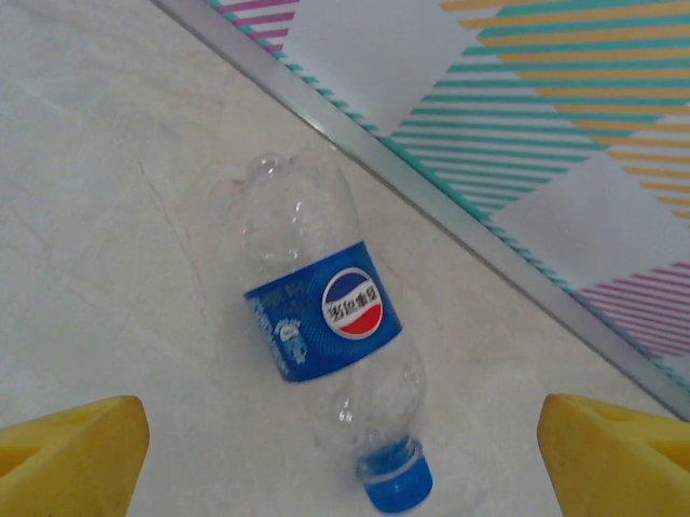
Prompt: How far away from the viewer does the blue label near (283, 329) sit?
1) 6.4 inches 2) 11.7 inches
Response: 1) 6.4 inches

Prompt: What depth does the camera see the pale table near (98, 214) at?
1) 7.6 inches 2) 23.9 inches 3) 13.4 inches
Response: 1) 7.6 inches

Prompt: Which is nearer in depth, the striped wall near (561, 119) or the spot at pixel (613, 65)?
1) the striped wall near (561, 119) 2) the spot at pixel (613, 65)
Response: 2) the spot at pixel (613, 65)

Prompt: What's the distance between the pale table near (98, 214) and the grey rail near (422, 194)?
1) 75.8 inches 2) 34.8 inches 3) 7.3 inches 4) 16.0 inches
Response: 3) 7.3 inches

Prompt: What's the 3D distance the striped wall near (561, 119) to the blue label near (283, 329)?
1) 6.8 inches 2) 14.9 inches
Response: 1) 6.8 inches

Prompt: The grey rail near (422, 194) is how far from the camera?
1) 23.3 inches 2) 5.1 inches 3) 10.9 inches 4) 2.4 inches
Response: 3) 10.9 inches

